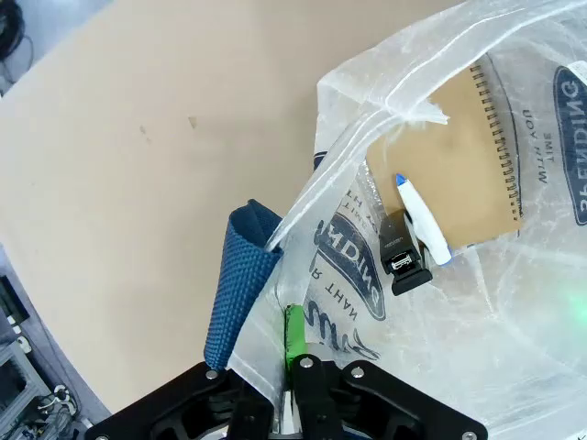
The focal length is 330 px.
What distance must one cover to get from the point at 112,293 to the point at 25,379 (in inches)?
78.12

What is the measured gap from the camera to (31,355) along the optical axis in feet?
4.986

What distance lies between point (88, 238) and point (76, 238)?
21mm

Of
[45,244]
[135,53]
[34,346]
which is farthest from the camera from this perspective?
[34,346]

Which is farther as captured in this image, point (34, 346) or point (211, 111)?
point (34, 346)

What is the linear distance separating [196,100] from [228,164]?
78 millimetres

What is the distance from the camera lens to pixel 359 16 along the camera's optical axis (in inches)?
11.67

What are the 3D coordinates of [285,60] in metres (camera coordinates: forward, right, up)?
(0.312, -0.008, 0.167)

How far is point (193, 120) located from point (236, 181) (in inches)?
3.14

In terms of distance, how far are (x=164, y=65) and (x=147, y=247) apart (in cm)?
20.9

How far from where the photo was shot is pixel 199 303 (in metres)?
0.383

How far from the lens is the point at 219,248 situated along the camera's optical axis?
364mm

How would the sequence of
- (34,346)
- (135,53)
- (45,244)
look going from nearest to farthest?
(135,53) → (45,244) → (34,346)

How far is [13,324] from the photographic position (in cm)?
147.4

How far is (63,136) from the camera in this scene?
334mm

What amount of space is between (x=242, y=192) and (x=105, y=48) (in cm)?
24.4

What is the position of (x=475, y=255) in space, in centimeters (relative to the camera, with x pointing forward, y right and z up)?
(31.3, 19.1, -3.2)

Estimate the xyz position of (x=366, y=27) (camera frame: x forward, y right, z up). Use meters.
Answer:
(0.300, 0.076, 0.206)

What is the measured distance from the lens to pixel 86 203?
1.166 ft

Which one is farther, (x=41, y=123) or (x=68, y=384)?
(x=68, y=384)

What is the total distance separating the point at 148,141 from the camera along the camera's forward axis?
336 millimetres

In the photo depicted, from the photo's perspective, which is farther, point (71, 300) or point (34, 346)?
point (34, 346)

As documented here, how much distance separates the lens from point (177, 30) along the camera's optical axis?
30.4 centimetres
